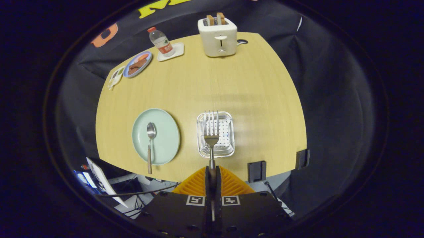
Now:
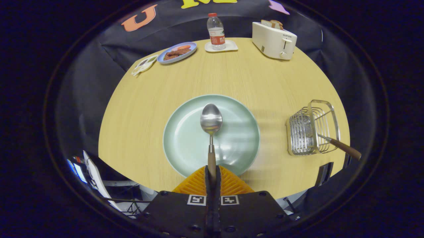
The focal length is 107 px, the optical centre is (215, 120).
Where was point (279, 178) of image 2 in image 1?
[202, 164]
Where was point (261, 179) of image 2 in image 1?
[188, 163]
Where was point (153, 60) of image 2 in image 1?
[121, 72]
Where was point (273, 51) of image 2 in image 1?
[211, 50]
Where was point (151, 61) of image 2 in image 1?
[120, 74]
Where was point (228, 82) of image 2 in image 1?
[166, 93]
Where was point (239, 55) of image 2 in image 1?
[184, 59]
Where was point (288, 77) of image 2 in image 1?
[222, 77]
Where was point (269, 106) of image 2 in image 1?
[192, 111]
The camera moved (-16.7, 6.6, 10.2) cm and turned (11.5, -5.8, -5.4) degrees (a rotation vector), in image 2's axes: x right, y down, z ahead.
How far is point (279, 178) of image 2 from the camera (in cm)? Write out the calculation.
In image 1: (202, 164)
Lens distortion: too large to triangulate
Estimated depth ≈ 16.5 cm
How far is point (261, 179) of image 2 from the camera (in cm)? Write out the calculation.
In image 1: (188, 163)
Lens distortion: too large to triangulate
Estimated depth ≈ 17.3 cm
